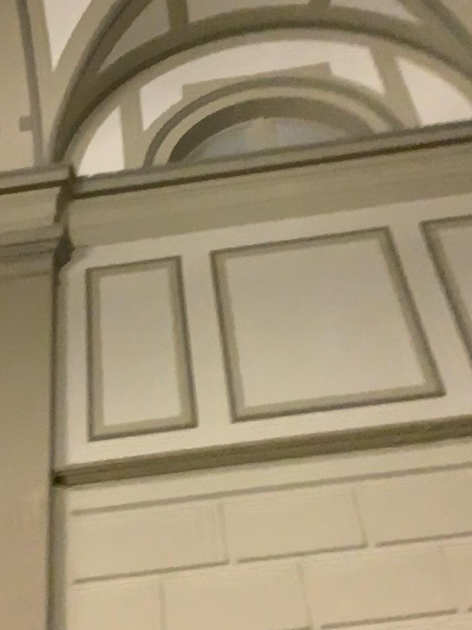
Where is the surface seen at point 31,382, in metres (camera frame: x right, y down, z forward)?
(-1.12, 0.37, 4.67)

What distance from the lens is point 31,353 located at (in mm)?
4819

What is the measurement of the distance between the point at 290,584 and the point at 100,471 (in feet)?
3.67

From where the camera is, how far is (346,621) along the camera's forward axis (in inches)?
154

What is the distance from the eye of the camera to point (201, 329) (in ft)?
16.3

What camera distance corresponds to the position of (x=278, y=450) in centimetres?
443

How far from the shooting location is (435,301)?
4953 millimetres

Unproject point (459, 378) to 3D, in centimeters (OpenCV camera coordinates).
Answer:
(116, 33, 462)

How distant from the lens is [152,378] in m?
4.78

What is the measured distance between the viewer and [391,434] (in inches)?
175

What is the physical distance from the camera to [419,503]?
13.9ft

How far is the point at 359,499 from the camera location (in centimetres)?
425

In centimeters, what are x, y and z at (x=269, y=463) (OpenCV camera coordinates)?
(17, 75, 441)
